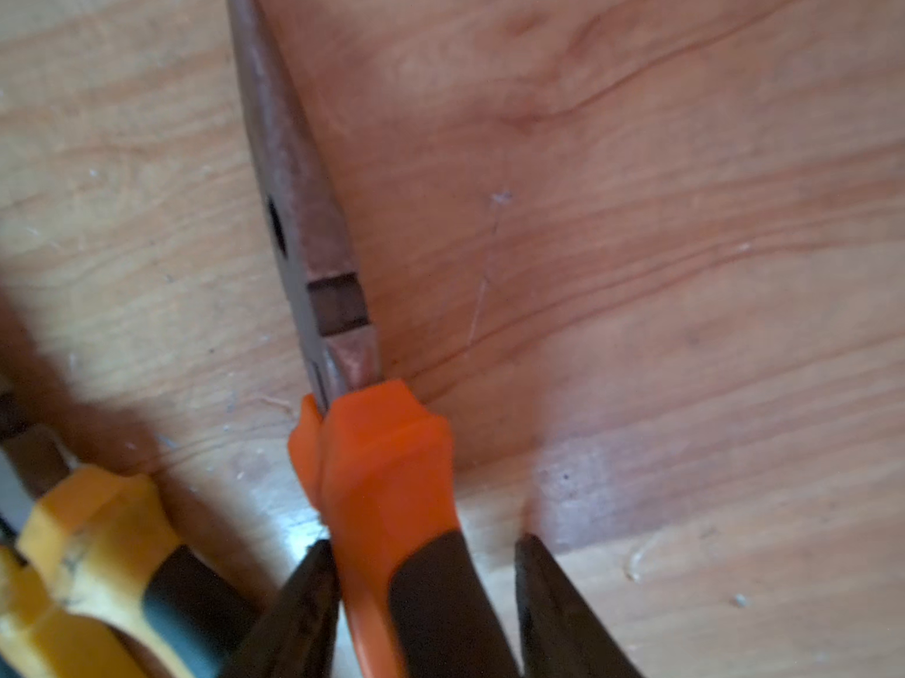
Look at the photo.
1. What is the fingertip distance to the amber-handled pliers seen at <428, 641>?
The fingertips are 3.5 cm from the amber-handled pliers seen at <428, 641>.
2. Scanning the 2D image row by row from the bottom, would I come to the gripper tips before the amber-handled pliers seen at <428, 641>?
No.
